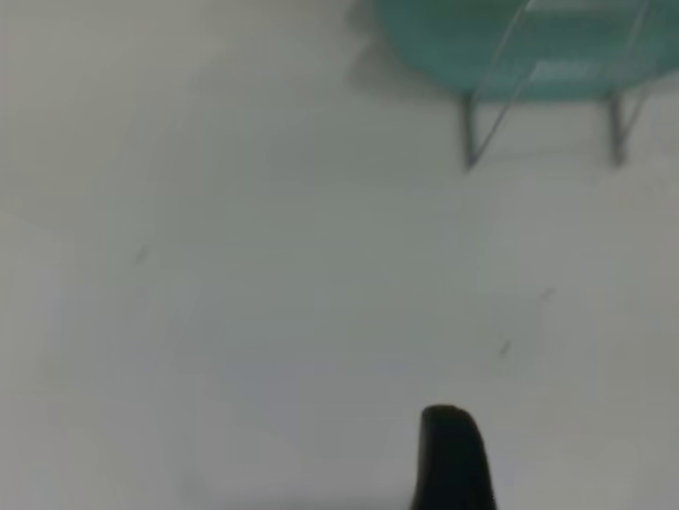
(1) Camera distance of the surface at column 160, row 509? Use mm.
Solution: 449 mm.
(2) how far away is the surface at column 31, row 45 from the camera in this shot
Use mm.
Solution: 525 mm.
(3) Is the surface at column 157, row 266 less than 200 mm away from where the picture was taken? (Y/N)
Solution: N.
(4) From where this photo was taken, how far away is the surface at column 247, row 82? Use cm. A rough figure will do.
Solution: 51 cm.
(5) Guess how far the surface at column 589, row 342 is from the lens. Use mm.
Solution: 467 mm.
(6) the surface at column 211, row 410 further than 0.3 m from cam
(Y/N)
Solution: Y.
